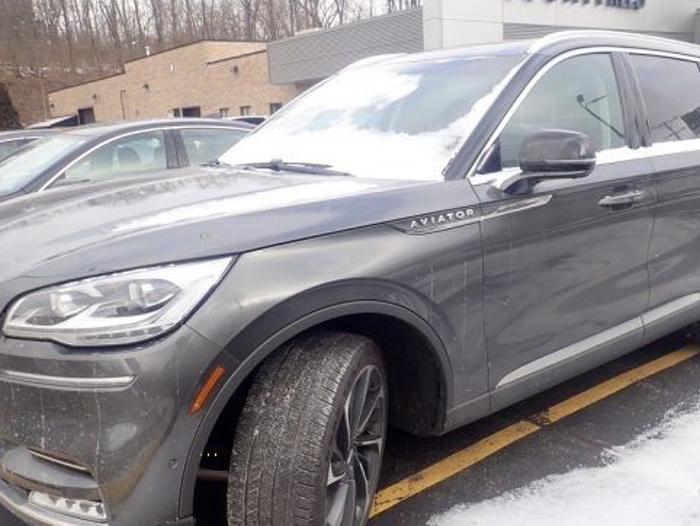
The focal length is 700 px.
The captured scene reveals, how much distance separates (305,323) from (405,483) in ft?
4.08

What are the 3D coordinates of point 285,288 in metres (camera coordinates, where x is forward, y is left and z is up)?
(2.12, 0.19, -0.08)

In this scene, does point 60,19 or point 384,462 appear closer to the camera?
point 384,462

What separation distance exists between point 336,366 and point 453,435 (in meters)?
1.45

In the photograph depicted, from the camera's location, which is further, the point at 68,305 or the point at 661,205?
the point at 661,205

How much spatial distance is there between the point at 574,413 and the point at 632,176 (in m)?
1.26

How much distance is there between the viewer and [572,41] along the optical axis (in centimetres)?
332

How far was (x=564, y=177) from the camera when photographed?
9.12 ft

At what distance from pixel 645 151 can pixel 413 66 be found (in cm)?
124

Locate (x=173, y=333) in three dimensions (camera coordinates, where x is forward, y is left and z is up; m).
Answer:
(1.93, 0.48, -0.19)

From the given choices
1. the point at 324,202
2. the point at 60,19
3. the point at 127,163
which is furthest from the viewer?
the point at 60,19

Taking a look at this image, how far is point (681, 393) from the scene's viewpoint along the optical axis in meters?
3.87

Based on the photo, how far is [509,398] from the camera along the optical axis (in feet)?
9.53

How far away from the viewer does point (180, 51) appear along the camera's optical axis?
4154 centimetres

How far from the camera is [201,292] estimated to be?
1989 millimetres

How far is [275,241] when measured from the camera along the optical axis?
2171 millimetres

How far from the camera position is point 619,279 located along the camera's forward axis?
330 centimetres

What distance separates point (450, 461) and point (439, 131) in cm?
150

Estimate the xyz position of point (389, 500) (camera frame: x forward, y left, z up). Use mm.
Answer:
(2914, -169, -1002)

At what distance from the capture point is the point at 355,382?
2.34 meters

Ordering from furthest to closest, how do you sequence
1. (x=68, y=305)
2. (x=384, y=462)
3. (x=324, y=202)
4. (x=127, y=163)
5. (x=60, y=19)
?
(x=60, y=19) → (x=127, y=163) → (x=384, y=462) → (x=324, y=202) → (x=68, y=305)

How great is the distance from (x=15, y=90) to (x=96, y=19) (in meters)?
10.6
